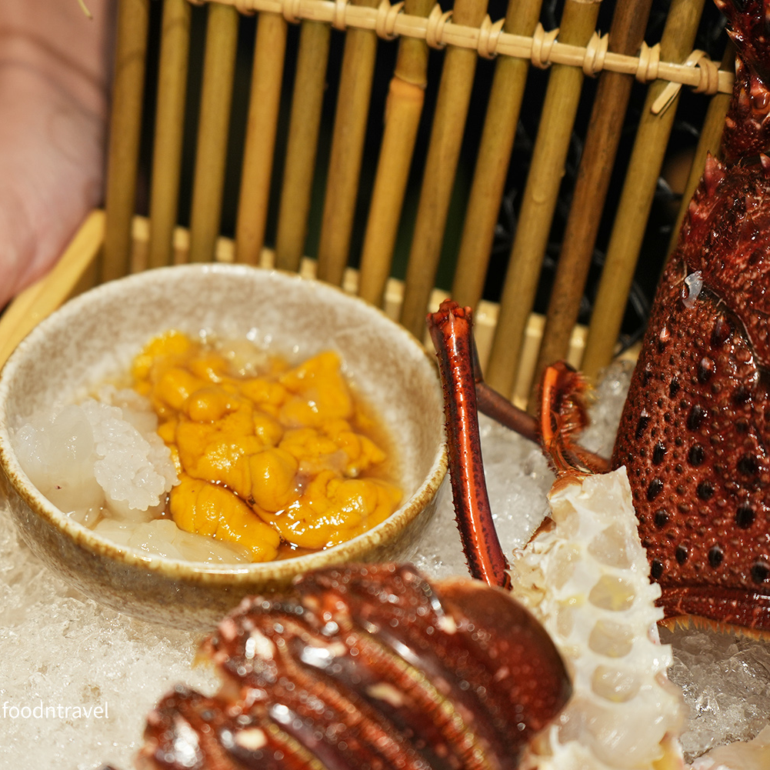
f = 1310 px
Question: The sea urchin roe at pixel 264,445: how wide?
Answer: 60 mm

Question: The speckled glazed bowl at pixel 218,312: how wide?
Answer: 128 mm

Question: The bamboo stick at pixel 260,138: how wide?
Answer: 8 mm

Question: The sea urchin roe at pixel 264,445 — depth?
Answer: 352 mm

